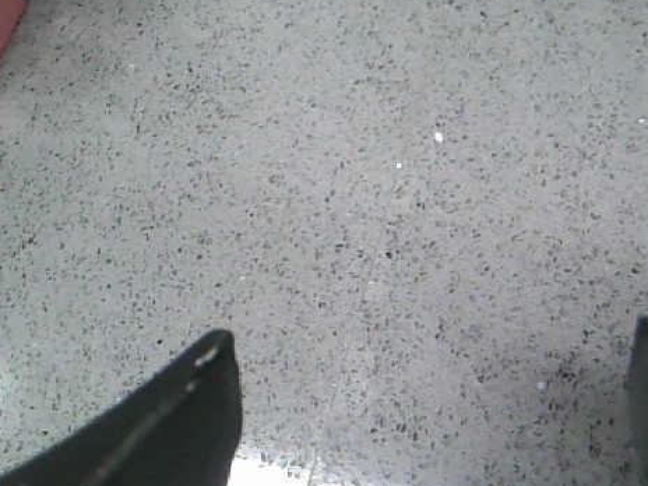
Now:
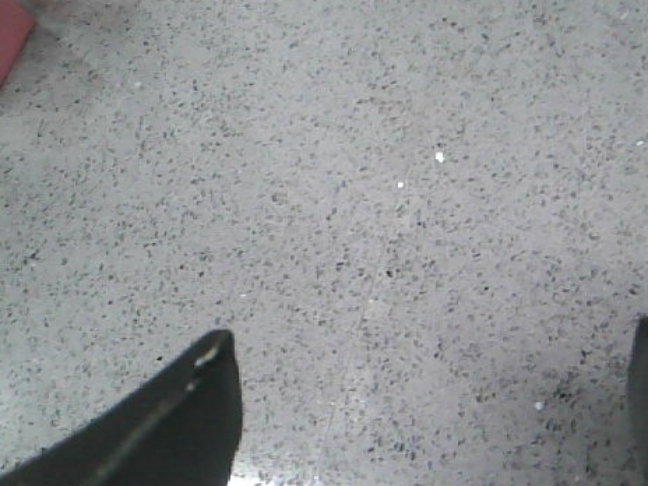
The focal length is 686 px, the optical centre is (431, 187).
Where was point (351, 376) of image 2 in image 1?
[352, 357]
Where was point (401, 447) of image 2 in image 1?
[403, 428]
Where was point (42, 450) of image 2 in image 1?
[43, 439]
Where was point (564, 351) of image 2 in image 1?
[566, 331]
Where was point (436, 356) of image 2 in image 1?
[437, 337]
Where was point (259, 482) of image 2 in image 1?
[261, 463]
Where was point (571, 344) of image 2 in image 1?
[573, 324]
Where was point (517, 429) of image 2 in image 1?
[519, 409]
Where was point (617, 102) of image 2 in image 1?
[619, 79]
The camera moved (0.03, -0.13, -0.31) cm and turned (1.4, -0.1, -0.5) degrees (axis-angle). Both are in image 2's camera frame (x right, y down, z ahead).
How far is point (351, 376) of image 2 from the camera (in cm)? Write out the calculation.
Same point in image 1: (352, 357)
Lens distortion: small
With the camera's turn undone = (352, 357) rotated by (-1.4, 0.1, 0.5) degrees = (351, 374)
Shift in y = 374 - 376 = -2 px, too small to triangulate
Estimated depth ≈ 27.2 cm
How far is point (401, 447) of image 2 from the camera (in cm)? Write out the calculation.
Same point in image 1: (403, 428)
Lens distortion: small
With the camera's turn undone = (403, 428) rotated by (-1.4, 0.1, 0.5) degrees = (402, 447)
Shift in x = 402 - 401 = 1 px, too small to triangulate
Estimated depth ≈ 25.8 cm
